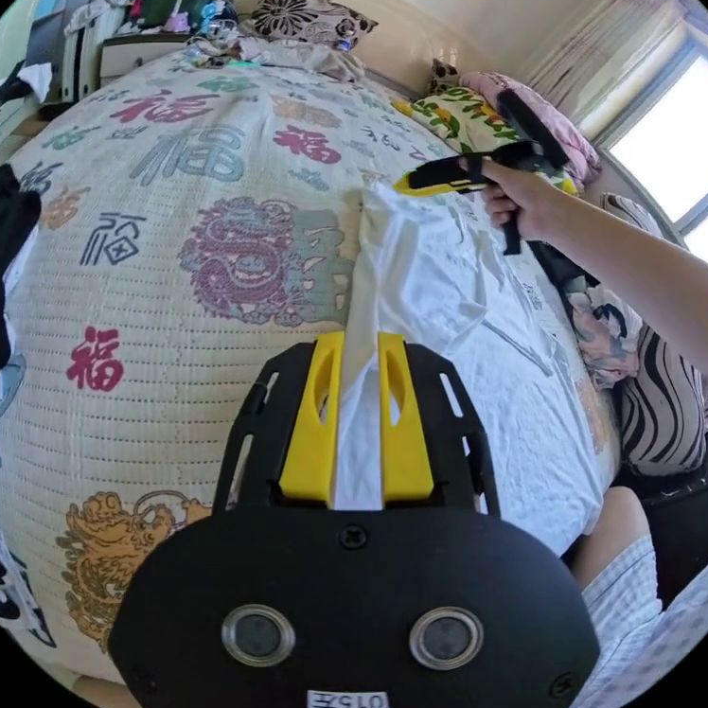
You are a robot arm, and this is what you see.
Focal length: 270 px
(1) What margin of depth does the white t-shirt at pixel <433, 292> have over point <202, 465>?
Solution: The white t-shirt at pixel <433, 292> is 18.8 centimetres farther back.
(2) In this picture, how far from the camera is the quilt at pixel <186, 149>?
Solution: 26.3 centimetres, roughly.
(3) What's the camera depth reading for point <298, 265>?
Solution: It's 27.8 centimetres away.
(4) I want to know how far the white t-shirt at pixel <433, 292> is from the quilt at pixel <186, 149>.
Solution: That's roughly 42.0 centimetres.
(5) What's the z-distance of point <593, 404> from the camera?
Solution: About 50.2 centimetres.
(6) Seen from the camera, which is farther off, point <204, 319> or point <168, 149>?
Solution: Point <168, 149> is more distant.
